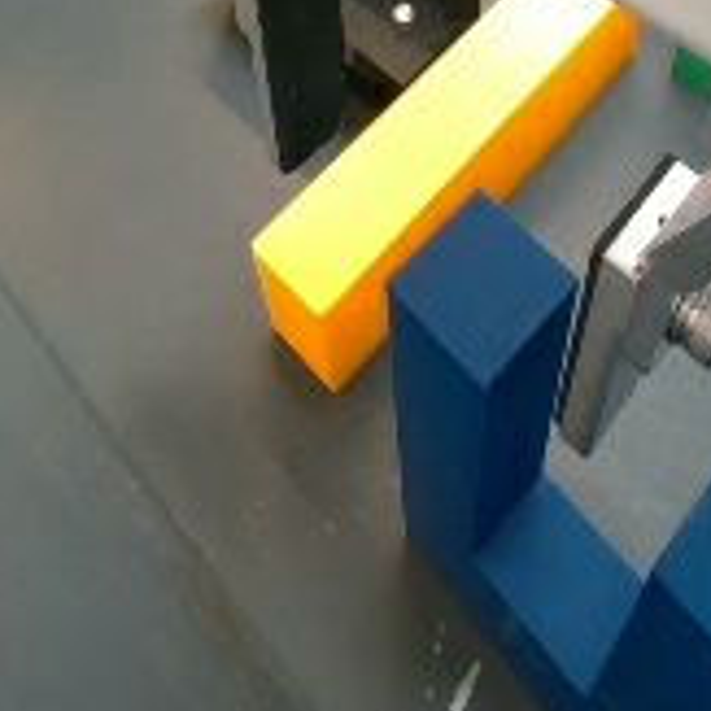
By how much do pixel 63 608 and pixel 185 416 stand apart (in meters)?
0.083

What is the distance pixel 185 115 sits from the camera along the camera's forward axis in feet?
1.109

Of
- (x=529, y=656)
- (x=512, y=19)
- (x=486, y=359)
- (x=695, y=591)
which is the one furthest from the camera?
(x=512, y=19)

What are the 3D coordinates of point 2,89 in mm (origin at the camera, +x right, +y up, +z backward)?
(-180, 102, -362)

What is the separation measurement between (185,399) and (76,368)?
0.049 metres

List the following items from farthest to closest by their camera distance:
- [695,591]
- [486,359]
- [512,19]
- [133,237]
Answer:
1. [133,237]
2. [512,19]
3. [486,359]
4. [695,591]

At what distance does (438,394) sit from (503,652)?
0.085m

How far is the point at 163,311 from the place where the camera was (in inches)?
11.25

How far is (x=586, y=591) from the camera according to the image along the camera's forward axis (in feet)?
0.588

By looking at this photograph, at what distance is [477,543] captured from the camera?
18.4cm

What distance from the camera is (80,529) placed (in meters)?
0.211

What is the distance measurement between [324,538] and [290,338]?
0.204ft

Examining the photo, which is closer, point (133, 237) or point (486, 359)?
point (486, 359)

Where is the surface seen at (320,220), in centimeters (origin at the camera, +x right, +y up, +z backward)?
(-1.2, 3.6, -24.6)

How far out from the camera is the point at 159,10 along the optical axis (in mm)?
378

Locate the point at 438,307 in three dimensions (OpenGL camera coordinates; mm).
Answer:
(18, 8, -144)

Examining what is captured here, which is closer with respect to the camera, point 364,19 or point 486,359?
point 486,359

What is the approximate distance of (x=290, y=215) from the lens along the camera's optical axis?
24.9 centimetres

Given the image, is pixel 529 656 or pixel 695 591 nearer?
pixel 695 591

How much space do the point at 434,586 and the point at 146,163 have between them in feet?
0.668

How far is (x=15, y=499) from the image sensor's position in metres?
0.209

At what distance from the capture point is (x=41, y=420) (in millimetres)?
240

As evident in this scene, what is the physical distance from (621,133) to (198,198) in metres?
0.191
